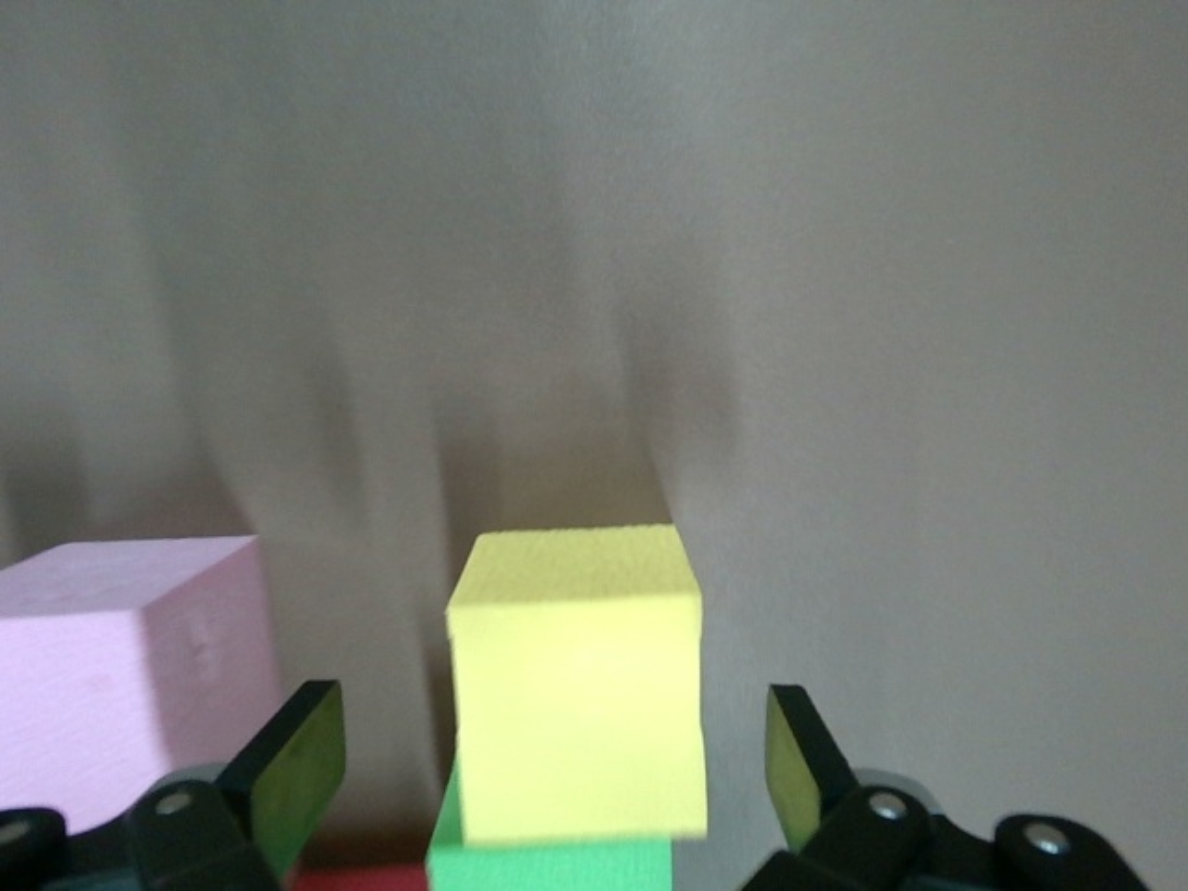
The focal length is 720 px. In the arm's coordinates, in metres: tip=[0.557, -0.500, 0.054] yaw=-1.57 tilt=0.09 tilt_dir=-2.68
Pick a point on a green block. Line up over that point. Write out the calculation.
Green block: at (576, 864)
Spot straight below the gripper: (554, 725)
Gap right in the picture ≈ 0.004 m
Gap up in the picture ≈ -0.043 m
Picture right, in the arm's axes = (cos(yaw), sin(yaw)) = (cos(-1.57), sin(-1.57)) = (0.001, -1.000)
Picture up, in the arm's axes = (-sin(yaw), cos(yaw)) = (1.000, 0.001)
Move = gap right × picture right + gap up × picture up = 0.004 × (0.001, -1.000) + (-0.043) × (1.000, 0.001) = (-0.043, -0.004) m
New position = tip + move = (0.557, -0.500) + (-0.043, -0.004) = (0.514, -0.504) m
Length of the move = √((-0.043)² + (-0.004)²) = 0.043 m
Lined up before moving (within 0.02 m)? 0.043 ≥ 0.02, so no
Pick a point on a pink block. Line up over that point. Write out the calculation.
Pink block: at (138, 658)
Spot straight below the gripper: (554, 725)
Gap right in the picture ≈ -0.093 m
Gap up in the picture ≈ 0.018 m
Picture right, in the arm's axes = (cos(yaw), sin(yaw)) = (cos(-1.57), sin(-1.57)) = (0.001, -1.000)
Picture up, in the arm's axes = (-sin(yaw), cos(yaw)) = (1.000, 0.001)
Move = gap right × picture right + gap up × picture up = -0.093 × (0.001, -1.000) + 0.018 × (1.000, 0.001) = (0.018, 0.093) m
New position = tip + move = (0.557, -0.500) + (0.018, 0.093) = (0.575, -0.407) m
Length of the move = √(0.018² + 0.093²) = 0.095 m
Lined up before moving (within 0.02 m)? 0.095 ≥ 0.02, so no
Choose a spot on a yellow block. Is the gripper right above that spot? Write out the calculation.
Yellow block: at (576, 622)
Spot straight below the gripper: (554, 725)
Gap right in the picture ≈ 0.005 m
Gap up in the picture ≈ 0.027 m
Picture right, in the arm's axes = (cos(yaw), sin(yaw)) = (cos(-1.57), sin(-1.57)) = (0.001, -1.000)
Picture up, in the arm's axes = (-sin(yaw), cos(yaw)) = (1.000, 0.001)
Move = gap right × picture right + gap up × picture up = 0.005 × (0.001, -1.000) + 0.027 × (1.000, 0.001) = (0.027, -0.005) m
New position = tip + move = (0.557, -0.500) + (0.027, -0.005) = (0.584, -0.505) m
Length of the move = √(0.027² + (-0.005)²) = 0.027 m
Lined up (within 0.02 m)? 0.027 ≥ 0.02, so no
